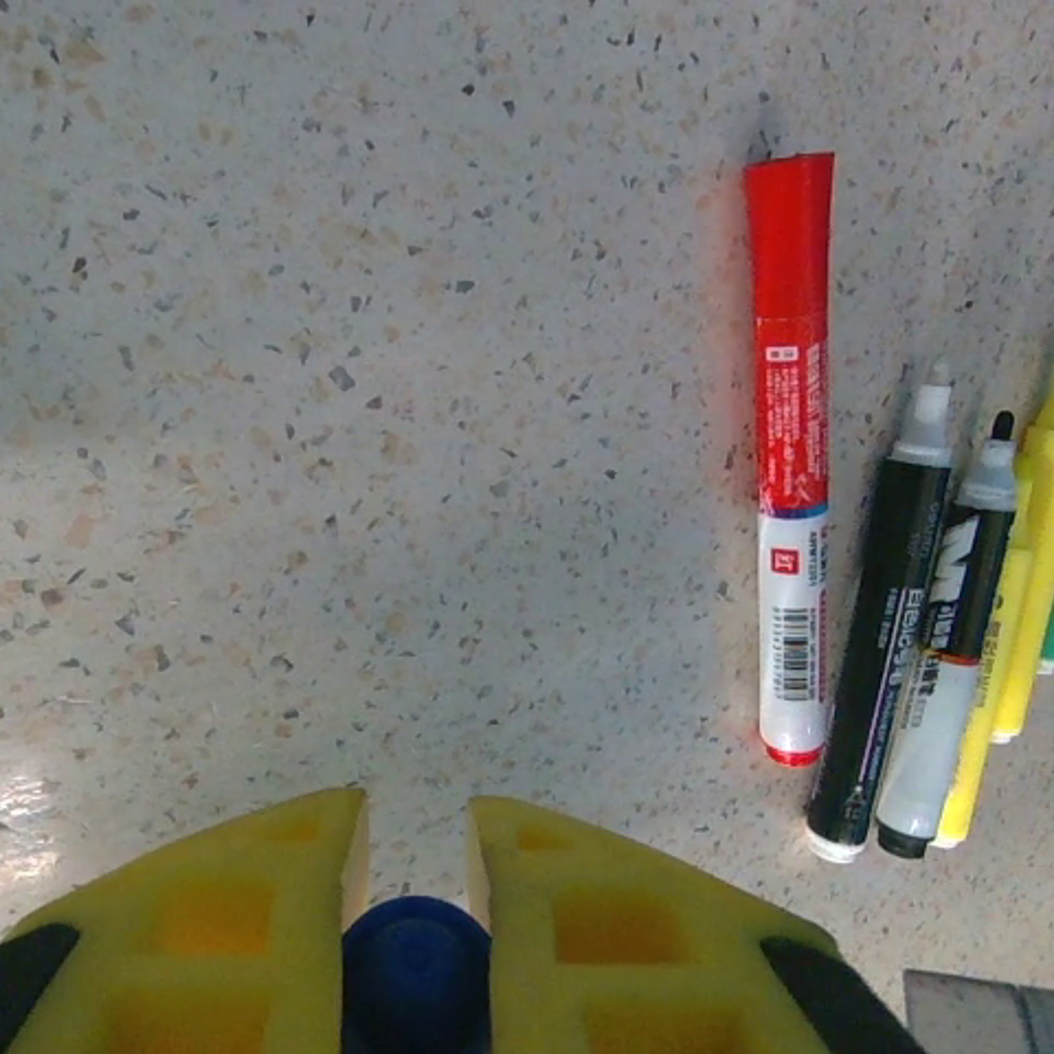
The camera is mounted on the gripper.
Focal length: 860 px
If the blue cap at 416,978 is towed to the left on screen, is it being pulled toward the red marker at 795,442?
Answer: no
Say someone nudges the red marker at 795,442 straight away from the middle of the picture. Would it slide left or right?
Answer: right
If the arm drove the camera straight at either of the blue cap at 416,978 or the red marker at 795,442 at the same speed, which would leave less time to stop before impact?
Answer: the blue cap
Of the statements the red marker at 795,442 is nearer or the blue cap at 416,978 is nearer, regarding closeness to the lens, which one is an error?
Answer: the red marker is nearer
